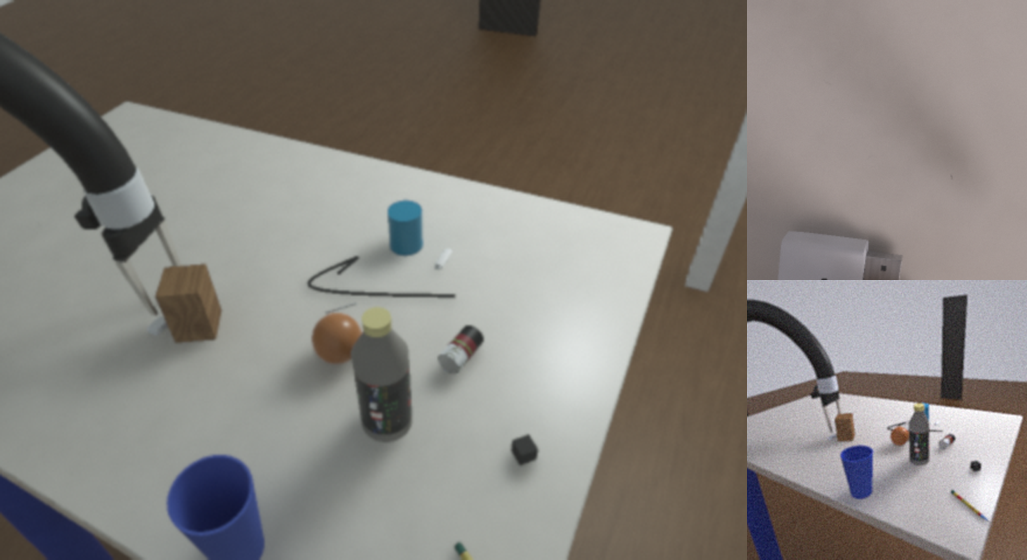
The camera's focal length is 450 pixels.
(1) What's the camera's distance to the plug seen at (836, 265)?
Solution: 150 mm
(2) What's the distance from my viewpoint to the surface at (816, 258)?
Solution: 150 mm
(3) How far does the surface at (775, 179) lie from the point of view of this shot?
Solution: 156 mm
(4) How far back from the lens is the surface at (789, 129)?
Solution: 152 mm
